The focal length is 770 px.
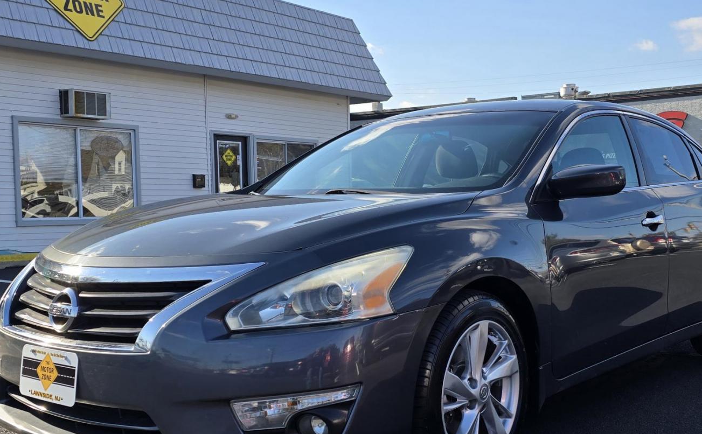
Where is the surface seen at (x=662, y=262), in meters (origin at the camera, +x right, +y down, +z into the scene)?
(1.65, 0.24, 4.06)

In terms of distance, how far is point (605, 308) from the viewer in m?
3.62

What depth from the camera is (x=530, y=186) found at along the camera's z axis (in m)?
3.45

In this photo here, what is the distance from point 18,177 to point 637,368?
10.7 meters

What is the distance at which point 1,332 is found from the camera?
3010 mm

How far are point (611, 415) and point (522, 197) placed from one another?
1355 mm

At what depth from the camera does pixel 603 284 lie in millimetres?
3594

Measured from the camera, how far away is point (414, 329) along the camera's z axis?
2.67 metres

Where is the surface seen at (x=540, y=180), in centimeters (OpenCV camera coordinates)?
(87, -17, 351)

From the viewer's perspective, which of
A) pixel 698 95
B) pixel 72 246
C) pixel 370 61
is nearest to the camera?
pixel 72 246

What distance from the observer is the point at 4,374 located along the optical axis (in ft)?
9.77

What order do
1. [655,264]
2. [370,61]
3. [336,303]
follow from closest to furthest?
[336,303] → [655,264] → [370,61]

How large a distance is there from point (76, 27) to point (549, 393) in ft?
37.7

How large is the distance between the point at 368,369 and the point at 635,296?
190 cm

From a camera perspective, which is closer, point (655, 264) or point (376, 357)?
point (376, 357)

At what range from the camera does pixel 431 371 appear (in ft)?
8.92

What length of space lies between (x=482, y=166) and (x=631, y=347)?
1.24 metres

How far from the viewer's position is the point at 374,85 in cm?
1806

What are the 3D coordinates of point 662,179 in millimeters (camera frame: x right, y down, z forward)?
(1801, -216, 4424)

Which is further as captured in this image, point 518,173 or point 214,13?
point 214,13

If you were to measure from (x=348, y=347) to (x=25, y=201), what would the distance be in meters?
11.7

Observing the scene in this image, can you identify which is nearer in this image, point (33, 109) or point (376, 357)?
point (376, 357)

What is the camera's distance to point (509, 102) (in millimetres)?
4310
